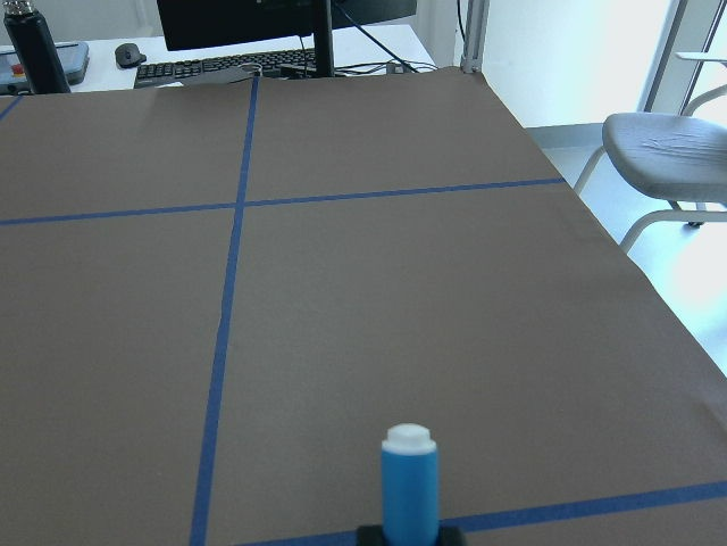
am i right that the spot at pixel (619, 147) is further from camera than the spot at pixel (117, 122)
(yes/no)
yes

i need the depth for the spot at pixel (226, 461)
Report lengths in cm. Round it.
37

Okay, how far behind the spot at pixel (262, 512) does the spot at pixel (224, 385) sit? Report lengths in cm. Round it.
8

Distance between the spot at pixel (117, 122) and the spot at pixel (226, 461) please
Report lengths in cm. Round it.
64

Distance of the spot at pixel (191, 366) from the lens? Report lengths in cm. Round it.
43

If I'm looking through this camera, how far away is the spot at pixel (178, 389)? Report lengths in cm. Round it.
42

